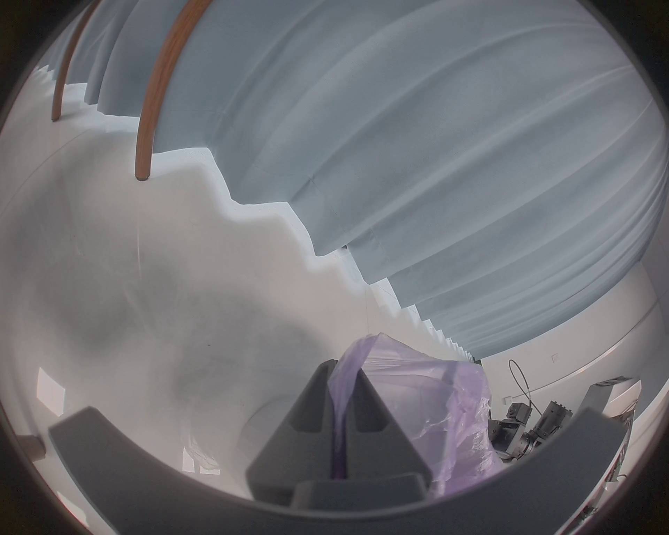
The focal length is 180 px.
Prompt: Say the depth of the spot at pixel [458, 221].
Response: 13.4 in.

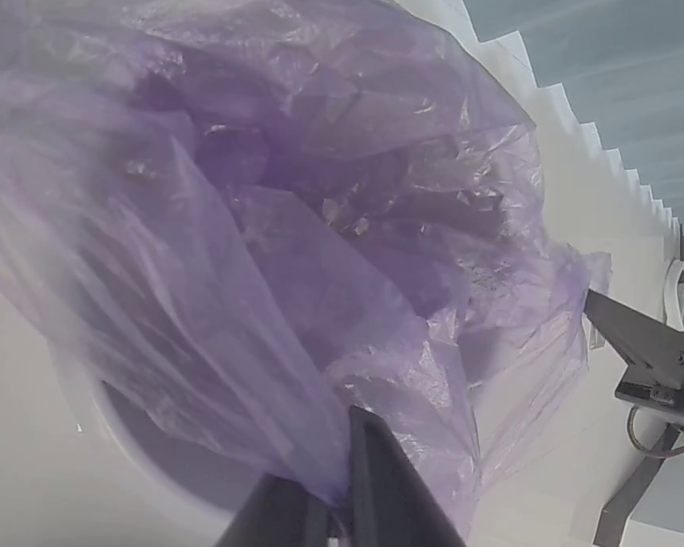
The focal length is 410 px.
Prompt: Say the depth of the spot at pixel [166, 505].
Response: 13.7 in.

